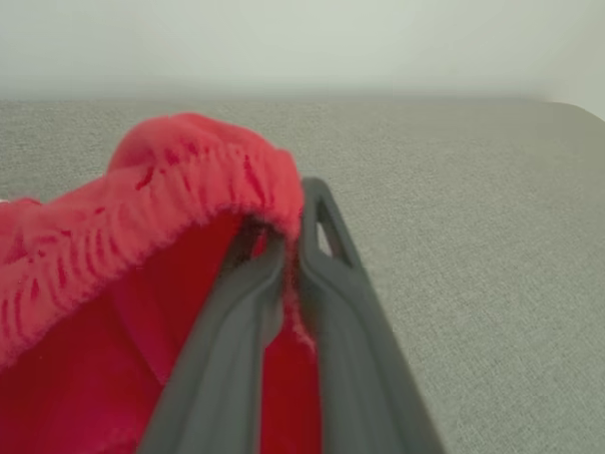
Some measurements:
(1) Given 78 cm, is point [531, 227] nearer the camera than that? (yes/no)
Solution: yes
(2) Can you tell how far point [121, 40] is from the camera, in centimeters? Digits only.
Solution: 32.3
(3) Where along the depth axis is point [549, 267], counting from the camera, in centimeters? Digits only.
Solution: 35.2
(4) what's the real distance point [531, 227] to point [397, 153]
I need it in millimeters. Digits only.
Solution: 115
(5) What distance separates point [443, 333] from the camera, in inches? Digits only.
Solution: 10.3
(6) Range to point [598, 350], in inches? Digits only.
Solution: 12.7
